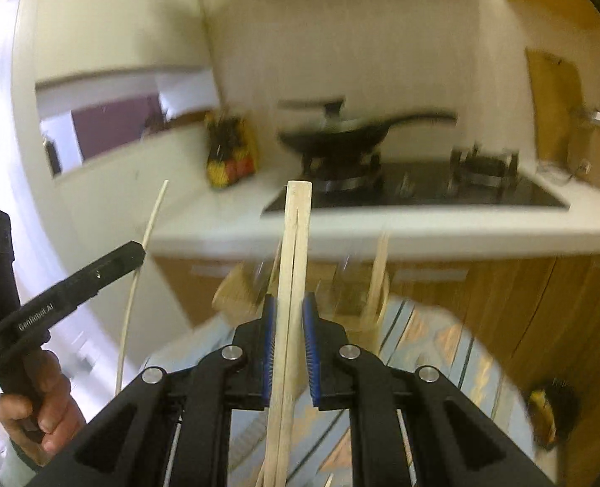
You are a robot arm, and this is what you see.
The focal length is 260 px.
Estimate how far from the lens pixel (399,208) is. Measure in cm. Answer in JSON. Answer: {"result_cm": 47.1}
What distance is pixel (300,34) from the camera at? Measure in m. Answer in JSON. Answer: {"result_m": 0.728}
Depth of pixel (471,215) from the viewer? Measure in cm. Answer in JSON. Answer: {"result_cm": 39.8}
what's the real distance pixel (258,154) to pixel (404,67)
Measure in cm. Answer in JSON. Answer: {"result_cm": 69.0}
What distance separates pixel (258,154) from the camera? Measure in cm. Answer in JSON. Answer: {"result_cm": 103.6}
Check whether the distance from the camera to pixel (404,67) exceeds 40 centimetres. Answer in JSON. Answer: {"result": true}
